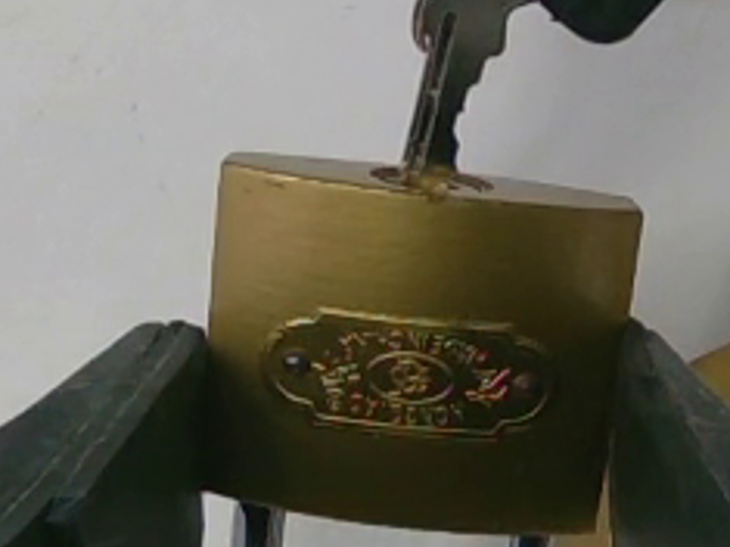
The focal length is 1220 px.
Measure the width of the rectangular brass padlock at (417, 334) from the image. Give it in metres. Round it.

0.05 metres

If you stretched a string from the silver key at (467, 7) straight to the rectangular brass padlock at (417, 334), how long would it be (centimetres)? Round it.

4 centimetres

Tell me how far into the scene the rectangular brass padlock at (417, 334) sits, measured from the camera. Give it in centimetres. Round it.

13 centimetres

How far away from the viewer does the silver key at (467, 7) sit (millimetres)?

141 millimetres

